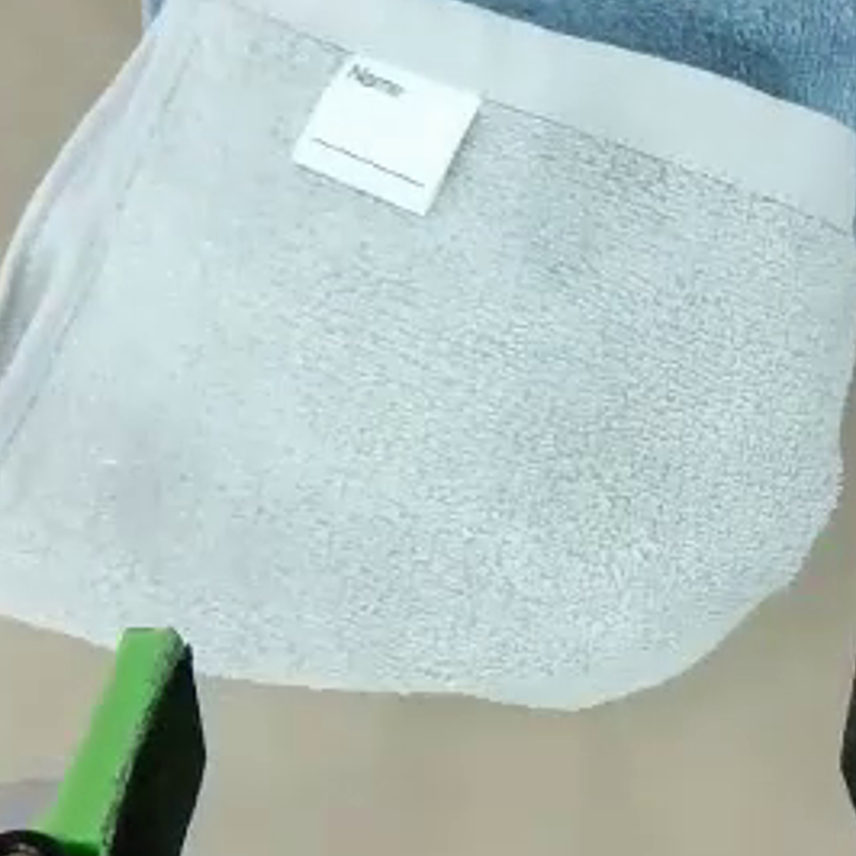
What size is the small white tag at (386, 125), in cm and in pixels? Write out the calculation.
Real span: about 2.5 cm
Edge pixels: (359, 191), (407, 75)
Apparent span = sqrt((407 - 359)^2 + (191 - 75)^2) = 126 px
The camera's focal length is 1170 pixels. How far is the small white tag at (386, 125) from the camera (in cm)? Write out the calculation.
Distance from the camera = focal length * real span / apparent span = 1170 * 2.5 / 126 = 23.2 cm
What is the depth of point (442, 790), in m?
0.34
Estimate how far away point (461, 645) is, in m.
0.23
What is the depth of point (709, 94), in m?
0.21
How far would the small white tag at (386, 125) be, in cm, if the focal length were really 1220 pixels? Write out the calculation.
Distance from the camera = focal length * real span / apparent span = 1220 * 2.5 / 126 = 24.2 cm
